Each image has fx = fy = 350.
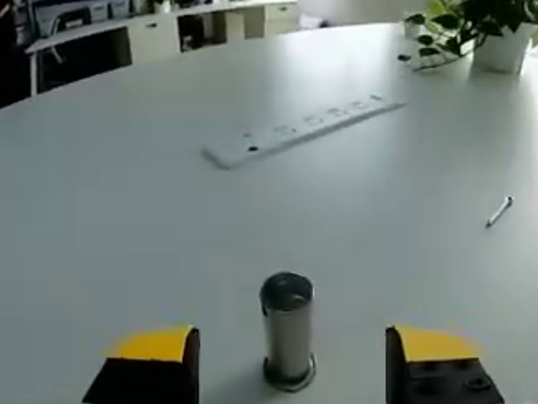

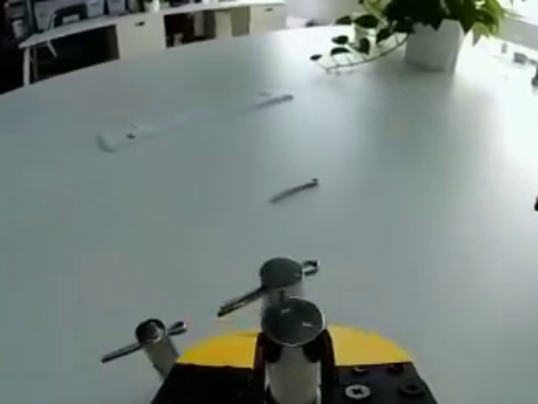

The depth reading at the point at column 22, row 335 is 7.3 inches.
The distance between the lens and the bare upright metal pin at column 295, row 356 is 4.2 inches.
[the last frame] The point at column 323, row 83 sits 23.5 inches from the camera.
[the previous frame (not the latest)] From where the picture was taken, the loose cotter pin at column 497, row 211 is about 9.6 inches away.
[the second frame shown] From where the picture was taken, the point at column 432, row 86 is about 23.8 inches away.
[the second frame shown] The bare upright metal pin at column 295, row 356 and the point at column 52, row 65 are 185.1 inches apart.
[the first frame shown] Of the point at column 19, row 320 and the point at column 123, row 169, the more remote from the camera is the point at column 123, row 169.
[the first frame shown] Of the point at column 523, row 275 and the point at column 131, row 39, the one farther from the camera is the point at column 131, row 39.
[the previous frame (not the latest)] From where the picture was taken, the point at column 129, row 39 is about 91.9 inches away.
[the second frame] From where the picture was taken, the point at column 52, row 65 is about 138.9 inches away.
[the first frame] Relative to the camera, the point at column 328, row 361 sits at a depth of 6.5 inches.
